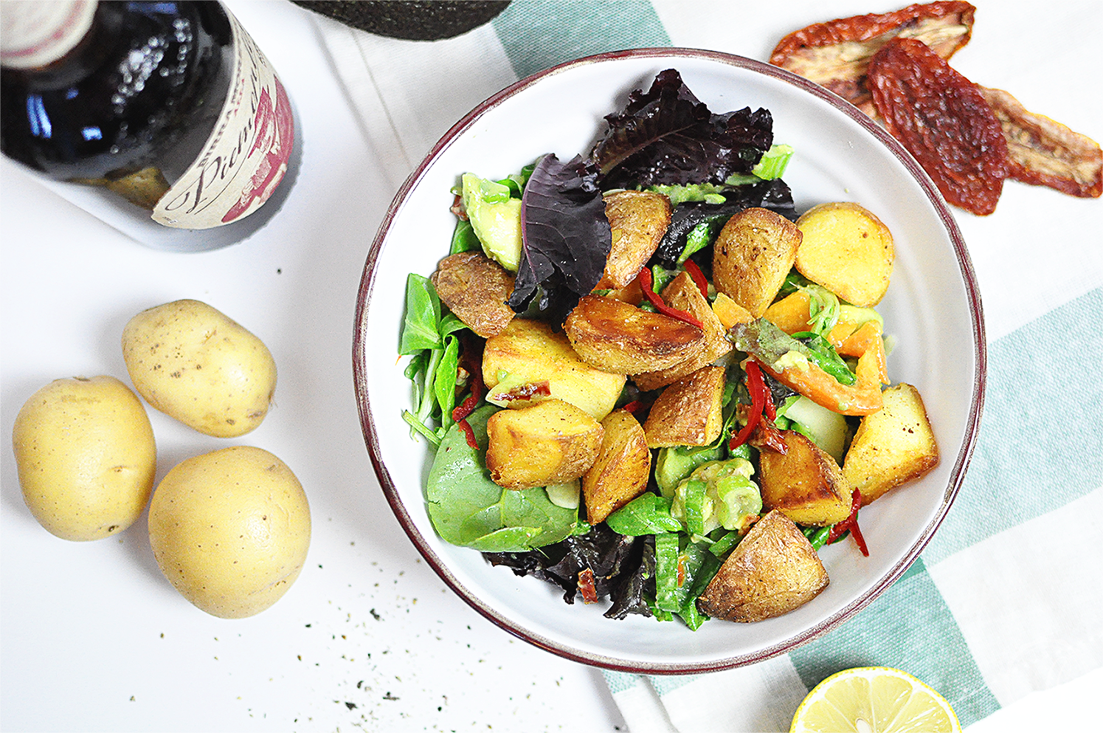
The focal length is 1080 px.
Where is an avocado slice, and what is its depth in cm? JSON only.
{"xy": [494, 218], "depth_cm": 34.4}
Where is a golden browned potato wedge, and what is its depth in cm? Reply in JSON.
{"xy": [548, 365], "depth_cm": 34.7}
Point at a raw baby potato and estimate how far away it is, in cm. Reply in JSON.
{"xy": [231, 530], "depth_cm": 37.5}
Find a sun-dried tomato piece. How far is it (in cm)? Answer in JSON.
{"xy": [941, 122], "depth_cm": 40.3}
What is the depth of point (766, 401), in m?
0.352
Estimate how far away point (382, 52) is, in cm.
40.3
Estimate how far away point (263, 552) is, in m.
0.377
